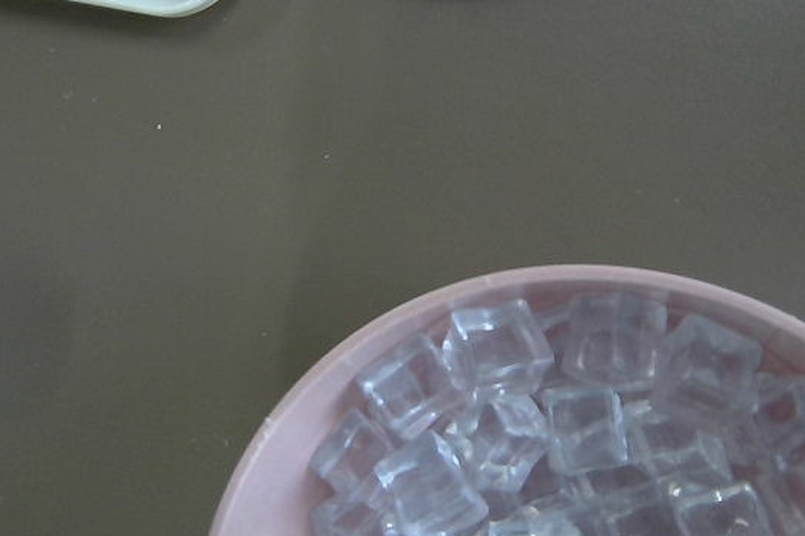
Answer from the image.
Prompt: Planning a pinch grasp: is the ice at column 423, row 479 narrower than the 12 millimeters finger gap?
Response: nope

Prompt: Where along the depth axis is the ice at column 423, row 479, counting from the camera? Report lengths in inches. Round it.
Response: Somewhere near 8 inches.

